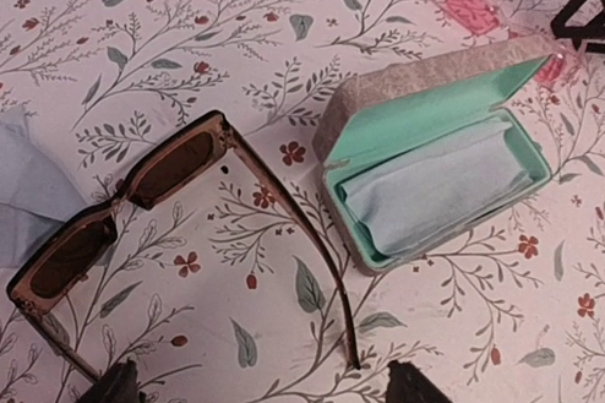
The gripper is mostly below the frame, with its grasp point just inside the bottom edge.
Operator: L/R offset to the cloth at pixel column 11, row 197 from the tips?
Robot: Left: 0.147 m
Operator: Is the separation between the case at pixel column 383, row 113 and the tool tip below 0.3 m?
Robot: Yes
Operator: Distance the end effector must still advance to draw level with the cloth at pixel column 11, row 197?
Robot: Roughly 0.124 m
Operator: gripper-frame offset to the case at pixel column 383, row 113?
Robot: Right: 0.056 m, up: 0.032 m, forward: 0.121 m
